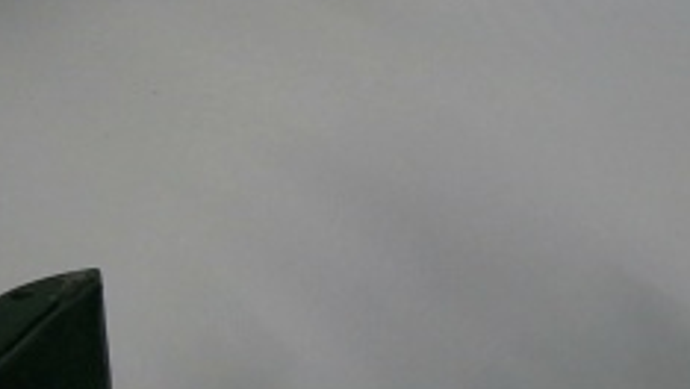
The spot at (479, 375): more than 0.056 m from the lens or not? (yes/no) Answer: Yes
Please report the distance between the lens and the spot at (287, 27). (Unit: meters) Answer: Depth: 0.216 m.
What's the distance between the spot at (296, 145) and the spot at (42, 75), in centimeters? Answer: Somewhere around 9.9 cm.
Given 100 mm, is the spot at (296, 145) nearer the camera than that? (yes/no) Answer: No
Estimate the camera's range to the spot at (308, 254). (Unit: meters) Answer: That's 0.155 m.
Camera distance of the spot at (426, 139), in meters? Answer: Depth: 0.174 m.
